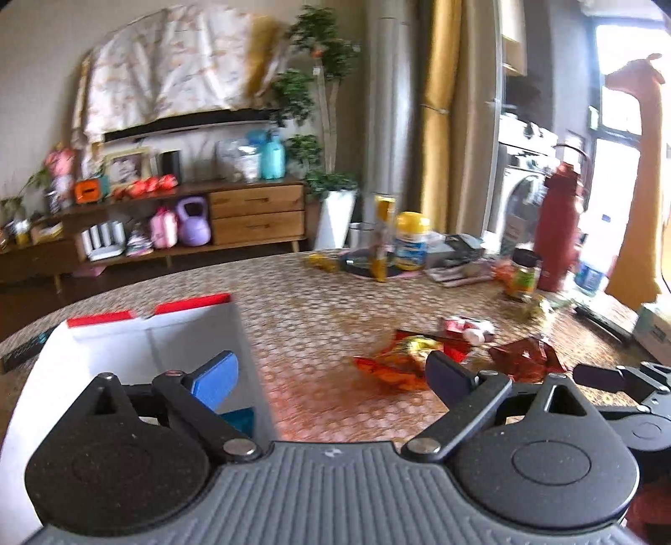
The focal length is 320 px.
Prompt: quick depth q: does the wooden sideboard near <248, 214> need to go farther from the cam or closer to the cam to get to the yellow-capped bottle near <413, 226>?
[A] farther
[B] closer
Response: B

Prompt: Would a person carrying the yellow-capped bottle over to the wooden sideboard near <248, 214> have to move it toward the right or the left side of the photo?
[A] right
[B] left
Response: B

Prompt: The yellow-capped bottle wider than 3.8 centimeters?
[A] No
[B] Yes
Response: B

